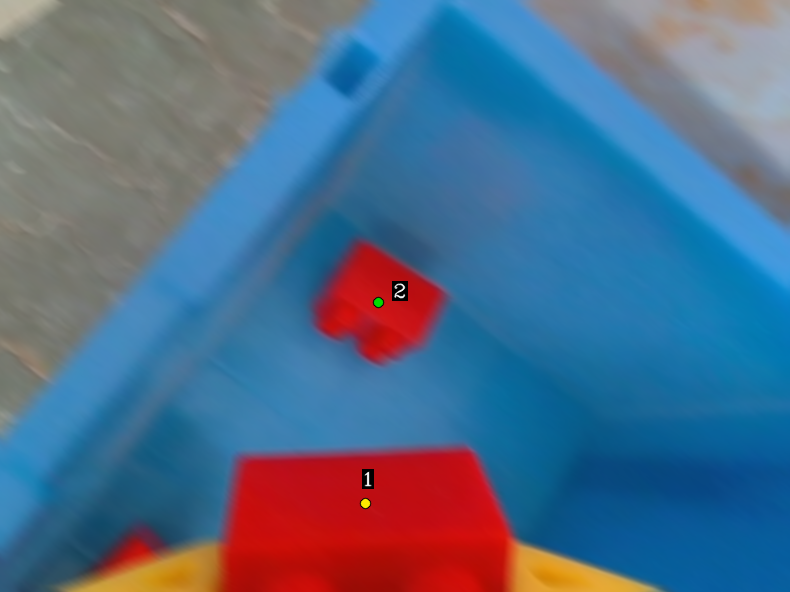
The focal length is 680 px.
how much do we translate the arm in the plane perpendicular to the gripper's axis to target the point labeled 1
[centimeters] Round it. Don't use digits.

zero centimetres right and two centimetres up

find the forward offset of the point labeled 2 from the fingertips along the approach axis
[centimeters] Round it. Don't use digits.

eleven centimetres

